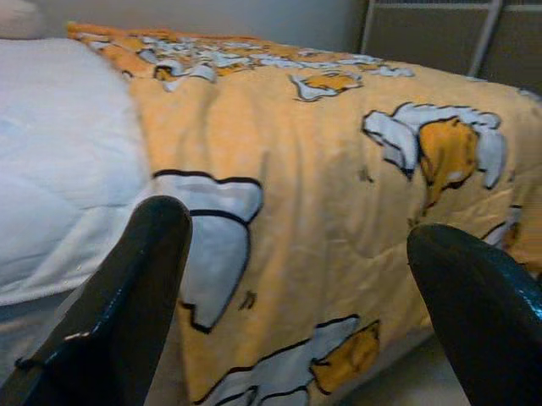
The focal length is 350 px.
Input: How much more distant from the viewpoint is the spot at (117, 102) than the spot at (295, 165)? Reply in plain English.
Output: Taking the spot at (295, 165) as the reference, the spot at (117, 102) is farther away by 7.0cm.
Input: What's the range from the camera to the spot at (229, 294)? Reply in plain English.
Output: Along the camera's viewing axis, the spot at (229, 294) is 33.1cm out.
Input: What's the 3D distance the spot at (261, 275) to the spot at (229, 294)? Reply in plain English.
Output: Between the spot at (261, 275) and the spot at (229, 294), the distance is 3.9cm.
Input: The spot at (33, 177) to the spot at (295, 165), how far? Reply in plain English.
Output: The direct distance between the spot at (33, 177) and the spot at (295, 165) works out to 24.2cm.
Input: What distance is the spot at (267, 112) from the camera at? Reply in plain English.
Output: Relative to the camera, the spot at (267, 112) sits at a depth of 41.7cm.
